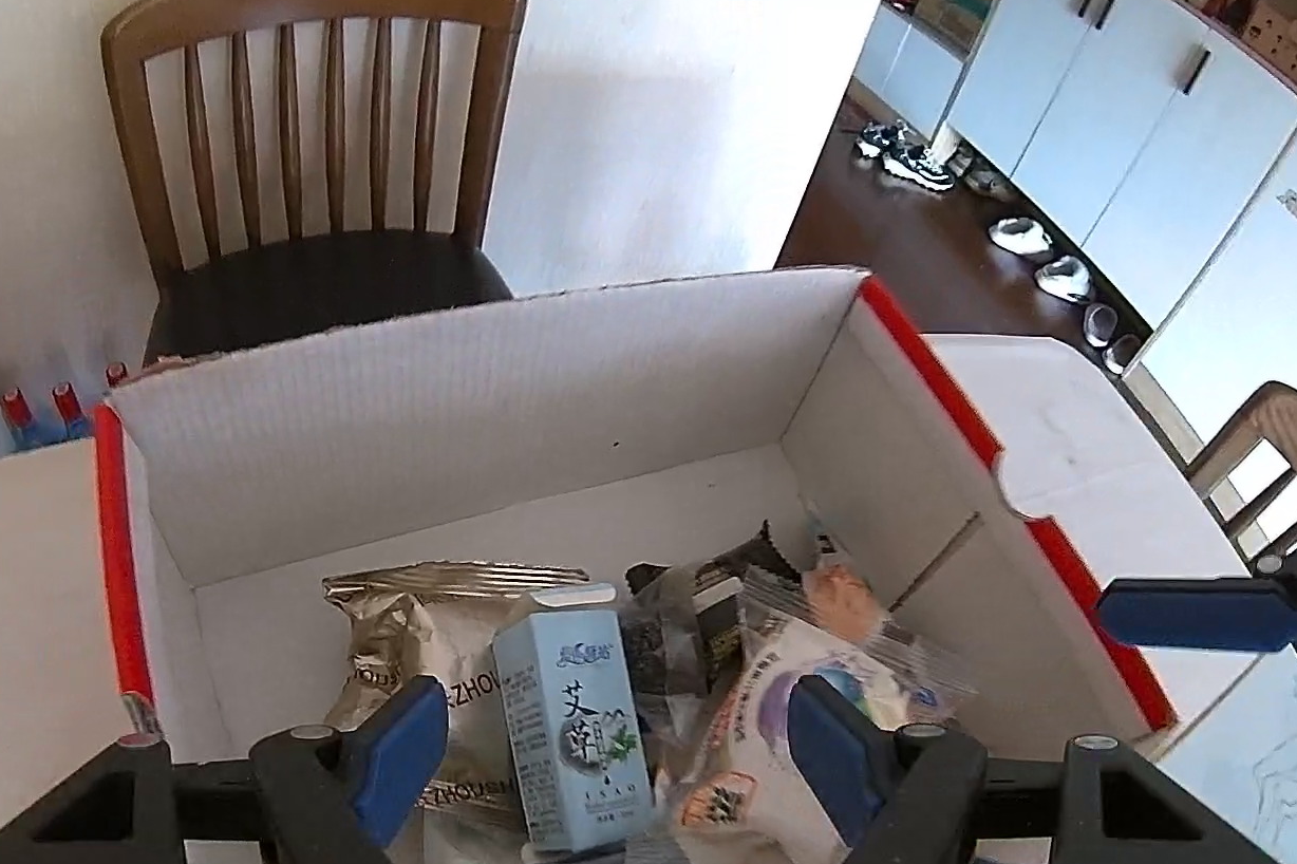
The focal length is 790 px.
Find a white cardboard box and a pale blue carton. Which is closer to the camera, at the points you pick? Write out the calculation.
White cardboard box: pixel (601, 430), depth: about 30.9 cm
Pale blue carton: pixel (565, 692), depth: about 22.0 cm
Depths: 22.0 < 30.9
Closer: pale blue carton
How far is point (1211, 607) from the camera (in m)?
0.146
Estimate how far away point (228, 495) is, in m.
0.242
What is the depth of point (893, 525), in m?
0.313
